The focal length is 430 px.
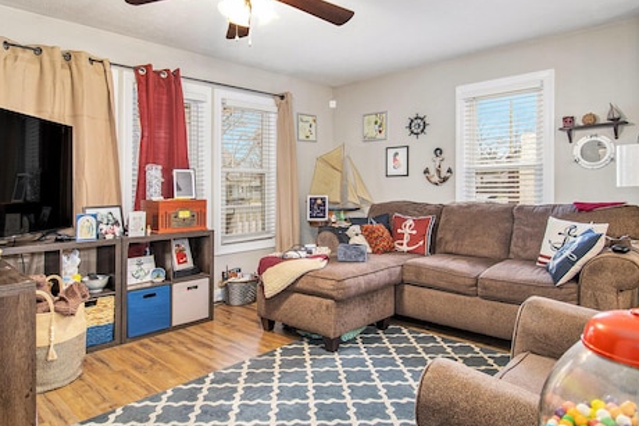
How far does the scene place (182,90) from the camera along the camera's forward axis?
12.2 feet

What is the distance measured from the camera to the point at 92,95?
312 centimetres

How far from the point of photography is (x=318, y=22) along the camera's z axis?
3229 mm

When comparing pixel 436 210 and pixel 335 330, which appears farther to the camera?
pixel 436 210

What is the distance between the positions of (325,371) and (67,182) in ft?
7.00

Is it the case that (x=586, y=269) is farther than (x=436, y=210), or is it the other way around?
(x=436, y=210)

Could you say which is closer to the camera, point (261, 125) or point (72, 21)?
point (72, 21)

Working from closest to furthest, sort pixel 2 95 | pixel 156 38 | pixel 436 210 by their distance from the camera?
pixel 2 95 < pixel 156 38 < pixel 436 210

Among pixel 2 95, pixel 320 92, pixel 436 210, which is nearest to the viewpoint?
pixel 2 95

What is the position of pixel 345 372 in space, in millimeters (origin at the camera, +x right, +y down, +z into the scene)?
(148, 971, 2661)

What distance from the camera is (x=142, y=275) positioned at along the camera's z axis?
323 centimetres

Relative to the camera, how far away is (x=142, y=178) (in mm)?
3428

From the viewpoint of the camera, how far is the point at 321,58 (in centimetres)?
416

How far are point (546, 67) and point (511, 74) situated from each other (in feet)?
0.91

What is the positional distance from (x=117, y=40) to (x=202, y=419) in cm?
294

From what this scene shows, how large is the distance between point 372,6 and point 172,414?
283 cm

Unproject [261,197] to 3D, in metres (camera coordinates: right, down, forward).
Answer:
(-0.63, -0.17, 4.58)

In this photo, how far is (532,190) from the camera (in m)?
3.99

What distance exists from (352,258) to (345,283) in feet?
1.60

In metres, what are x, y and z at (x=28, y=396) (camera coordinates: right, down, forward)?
(-1.10, 0.69, 1.55)

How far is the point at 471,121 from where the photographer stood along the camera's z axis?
168 inches

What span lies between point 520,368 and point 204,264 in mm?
2612

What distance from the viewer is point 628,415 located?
68cm
